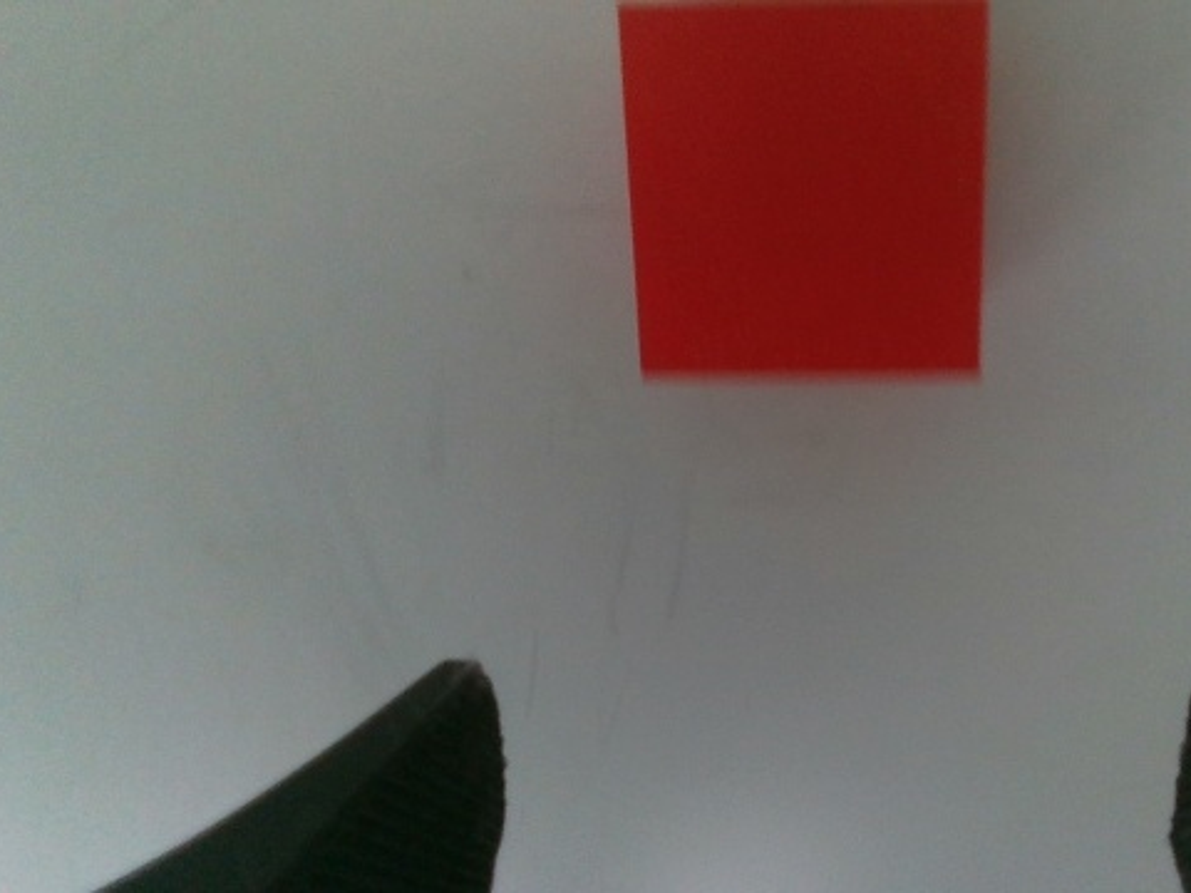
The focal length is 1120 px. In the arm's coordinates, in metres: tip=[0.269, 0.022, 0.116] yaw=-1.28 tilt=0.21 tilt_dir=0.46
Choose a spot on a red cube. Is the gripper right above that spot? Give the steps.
Red cube: at (805, 102)
Where the gripper would land: (827, 547)
Gap right in the picture ~ -0.003 m
Gap up in the picture ~ 0.073 m
Picture right, in the arm's axes = (cos(yaw), sin(yaw)) = (cos(-1.28), sin(-1.28)) = (0.287, -0.958)
Picture up, in the arm's axes = (-sin(yaw), cos(yaw)) = (0.958, 0.287)
Move = gap right * picture right + gap up * picture up = -0.003 * (0.287, -0.958) + 0.073 * (0.958, 0.287) = (0.069, 0.024) m
New position = tip + move = (0.269, 0.022) + (0.069, 0.024) = (0.338, 0.046) m
Distance to move = sqrt(0.069**2 + 0.024**2) = 0.073 m
Lined up (within 0.02 m)? 0.073 >= 0.02, so no
